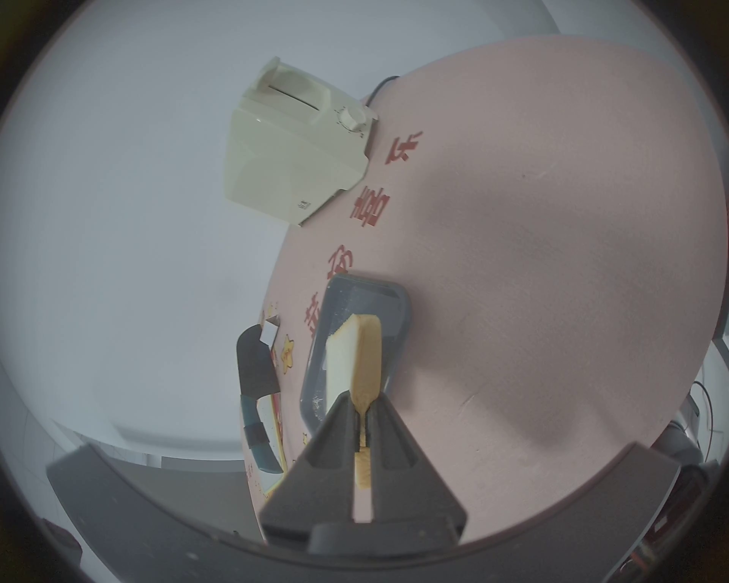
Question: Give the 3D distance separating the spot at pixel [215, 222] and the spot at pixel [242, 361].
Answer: About 331 millimetres

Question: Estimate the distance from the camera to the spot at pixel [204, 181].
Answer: About 329 millimetres

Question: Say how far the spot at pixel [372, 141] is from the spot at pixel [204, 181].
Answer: About 388 millimetres

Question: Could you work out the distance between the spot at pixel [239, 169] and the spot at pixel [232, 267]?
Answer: About 342 millimetres

